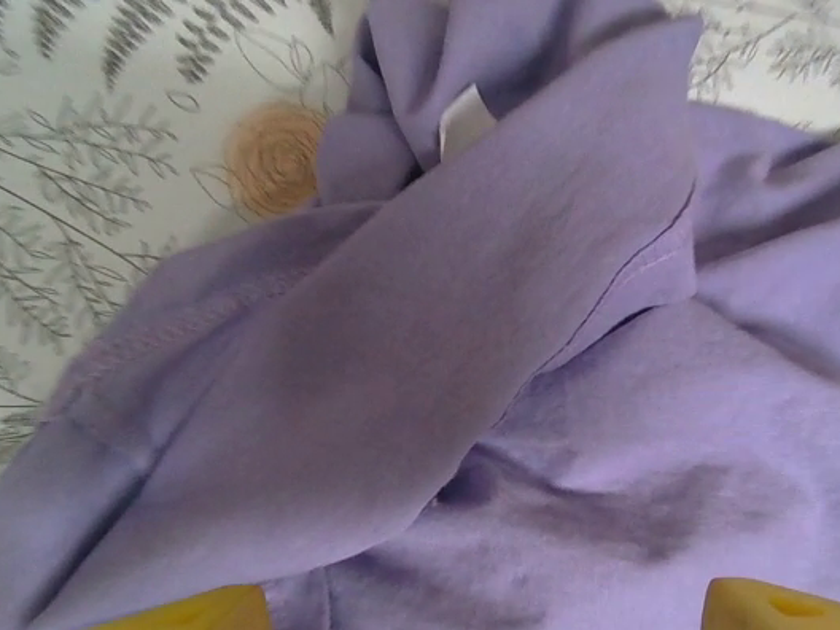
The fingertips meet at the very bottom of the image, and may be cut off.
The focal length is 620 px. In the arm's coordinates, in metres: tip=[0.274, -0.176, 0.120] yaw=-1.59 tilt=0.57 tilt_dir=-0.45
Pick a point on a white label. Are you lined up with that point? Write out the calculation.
White label: pixel (468, 113)
Going straight down, the gripper lands at: (419, 535)
Offset right in the picture ≈ 0.016 m
Offset up in the picture ≈ 0.112 m
Picture right, in the arm's axes = (cos(yaw), sin(yaw)) = (cos(-1.59), sin(-1.59)) = (-0.019, -1.000)
Picture up, in the arm's axes = (-sin(yaw), cos(yaw)) = (1.000, -0.019)
Move = offset right · picture right + offset up · picture up = 0.016 · (-0.019, -1.000) + 0.112 · (1.000, -0.019) = (0.112, -0.018) m
Goal = tip + move = (0.274, -0.176) + (0.112, -0.018) = (0.386, -0.194) m
Distance to move = √(0.112² + (-0.018)²) = 0.113 m
Lined up (within 0.02 m)? 0.113 ≥ 0.02, so no
